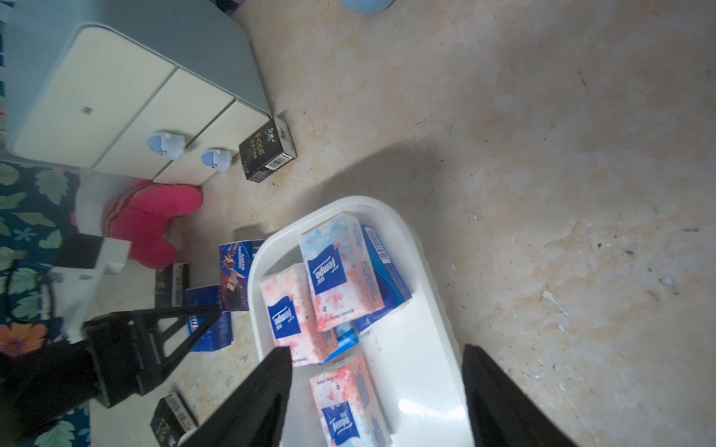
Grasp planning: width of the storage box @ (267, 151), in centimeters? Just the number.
6.8
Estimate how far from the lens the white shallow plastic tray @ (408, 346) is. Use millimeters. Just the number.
226
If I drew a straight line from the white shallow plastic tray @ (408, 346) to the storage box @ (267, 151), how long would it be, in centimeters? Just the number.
24.1
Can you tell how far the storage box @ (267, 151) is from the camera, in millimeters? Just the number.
283
